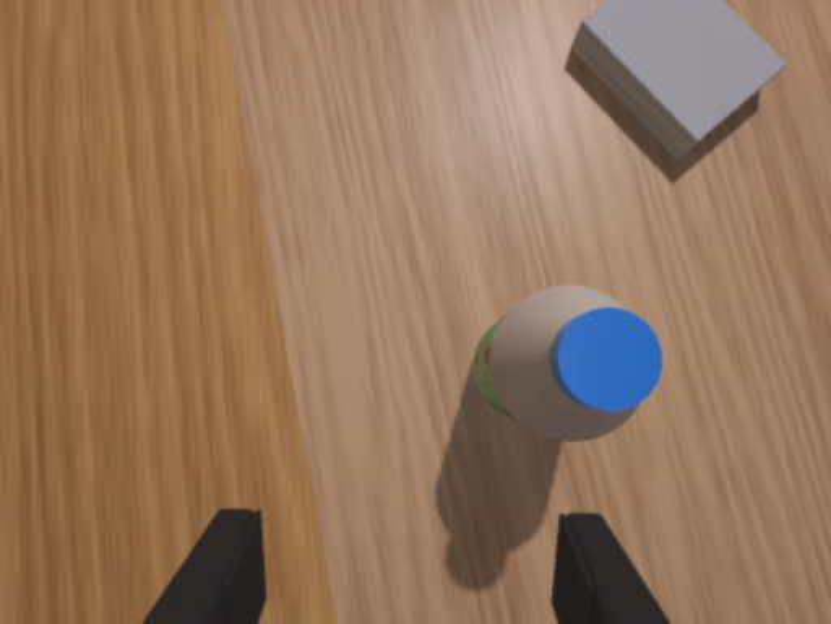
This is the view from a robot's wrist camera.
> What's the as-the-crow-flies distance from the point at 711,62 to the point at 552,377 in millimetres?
232 mm
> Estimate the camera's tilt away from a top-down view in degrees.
6°
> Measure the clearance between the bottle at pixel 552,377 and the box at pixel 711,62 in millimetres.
120 mm
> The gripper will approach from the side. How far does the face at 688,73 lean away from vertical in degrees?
90°
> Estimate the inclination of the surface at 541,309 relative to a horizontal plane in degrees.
63°
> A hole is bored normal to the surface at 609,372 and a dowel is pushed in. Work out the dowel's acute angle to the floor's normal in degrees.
0°
